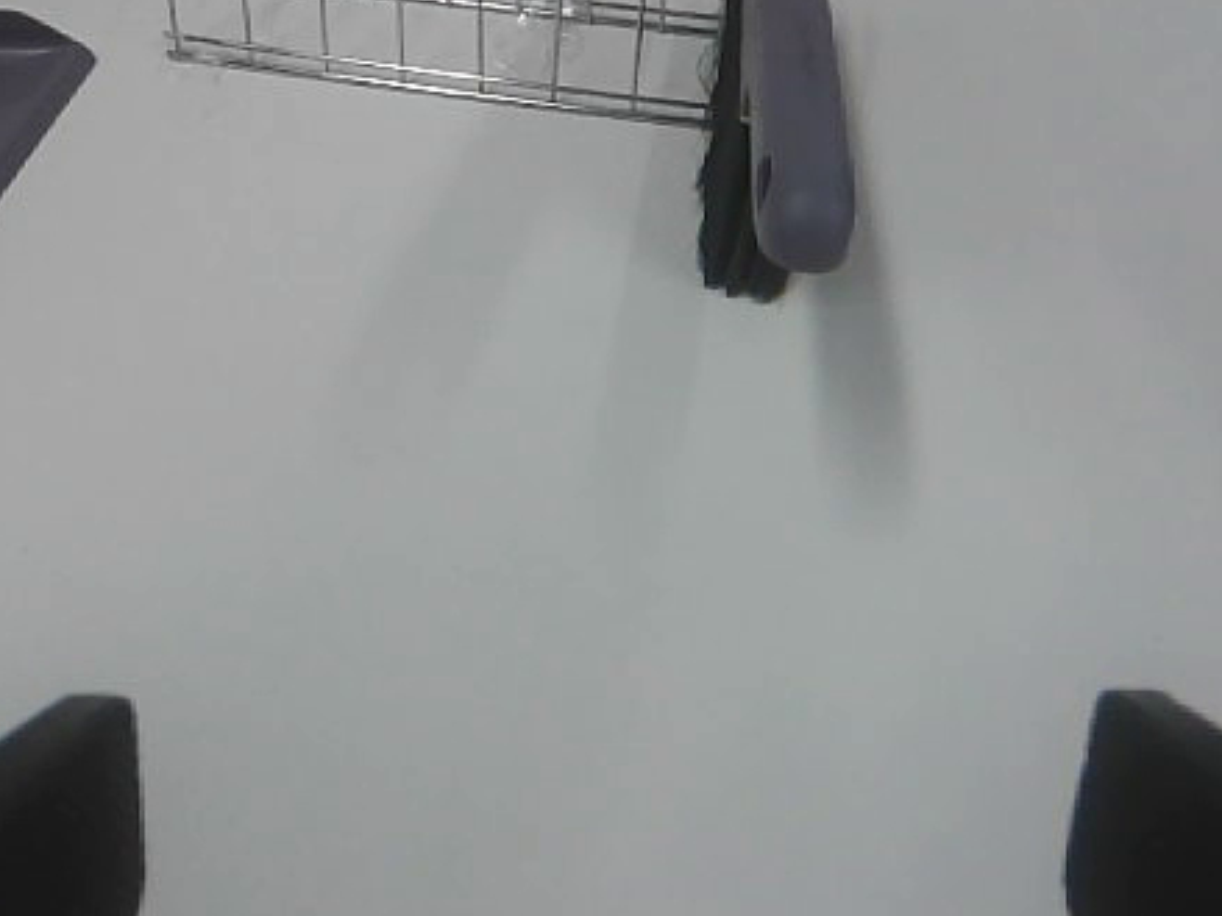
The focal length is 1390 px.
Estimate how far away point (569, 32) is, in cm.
68.8
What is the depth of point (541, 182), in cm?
60.2
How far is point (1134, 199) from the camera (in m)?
0.614
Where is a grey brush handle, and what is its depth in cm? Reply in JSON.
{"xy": [803, 162], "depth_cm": 42.0}
